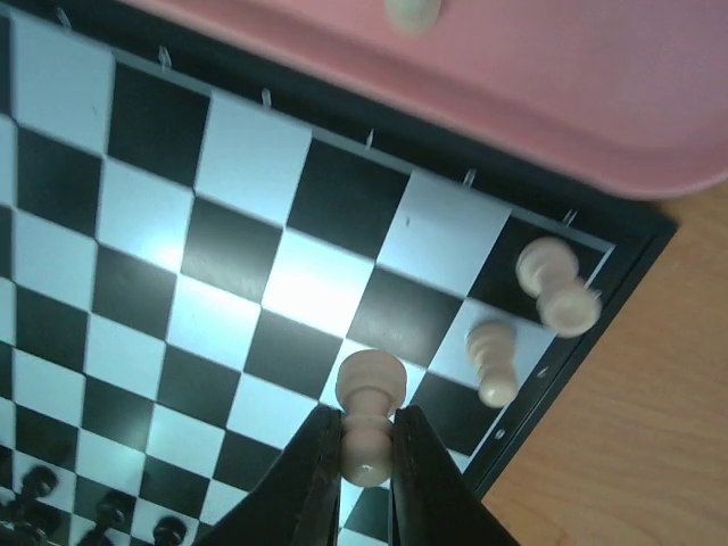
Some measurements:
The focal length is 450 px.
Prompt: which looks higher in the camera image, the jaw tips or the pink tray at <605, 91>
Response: In the camera image, the pink tray at <605, 91> appears higher than the jaw tips.

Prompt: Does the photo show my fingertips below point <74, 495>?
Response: No.

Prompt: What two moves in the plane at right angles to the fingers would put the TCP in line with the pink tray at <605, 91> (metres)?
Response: The move is 0.068 meters right and 0.064 meters up.

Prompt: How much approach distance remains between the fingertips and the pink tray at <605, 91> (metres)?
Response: About 0.068 meters.

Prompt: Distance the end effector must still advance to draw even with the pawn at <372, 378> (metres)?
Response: Looks like 0.012 meters.

